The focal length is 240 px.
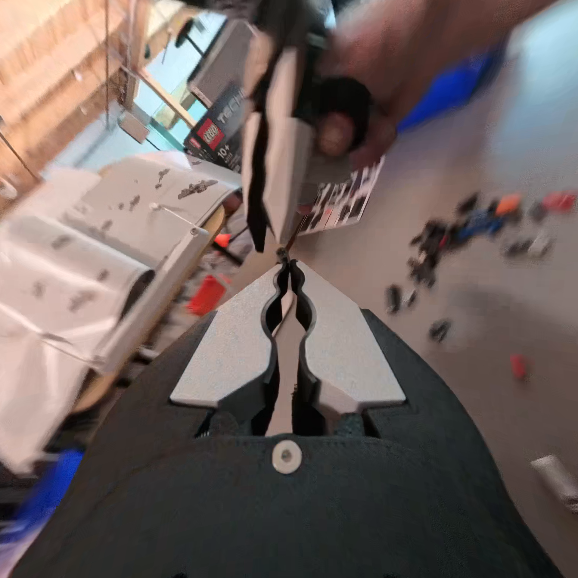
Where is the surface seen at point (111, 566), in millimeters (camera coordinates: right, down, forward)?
(-27, 42, 37)

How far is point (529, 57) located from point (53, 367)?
0.72 m

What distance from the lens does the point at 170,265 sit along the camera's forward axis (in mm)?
309

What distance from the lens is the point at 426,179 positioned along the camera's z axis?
0.34 m

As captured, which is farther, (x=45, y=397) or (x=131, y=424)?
(x=45, y=397)

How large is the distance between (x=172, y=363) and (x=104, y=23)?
7016mm

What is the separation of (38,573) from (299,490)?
0.142 ft

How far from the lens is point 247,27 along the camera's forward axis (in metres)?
0.67

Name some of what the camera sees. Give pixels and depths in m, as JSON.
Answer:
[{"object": "open instruction booklet", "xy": [125, 219], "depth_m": 0.350}, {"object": "lego box", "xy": [219, 131], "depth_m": 0.474}]

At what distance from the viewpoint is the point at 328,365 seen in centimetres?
7.3

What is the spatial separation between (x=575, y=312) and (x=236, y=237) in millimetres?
3436

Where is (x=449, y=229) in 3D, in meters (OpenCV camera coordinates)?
(0.178, -0.065, 0.268)

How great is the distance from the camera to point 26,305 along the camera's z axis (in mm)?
297

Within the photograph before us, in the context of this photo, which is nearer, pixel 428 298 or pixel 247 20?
pixel 247 20

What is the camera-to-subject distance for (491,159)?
28.4 centimetres

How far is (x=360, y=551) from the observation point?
0.125 feet

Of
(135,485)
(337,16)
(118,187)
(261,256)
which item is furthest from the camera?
(337,16)

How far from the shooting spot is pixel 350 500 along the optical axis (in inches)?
1.71
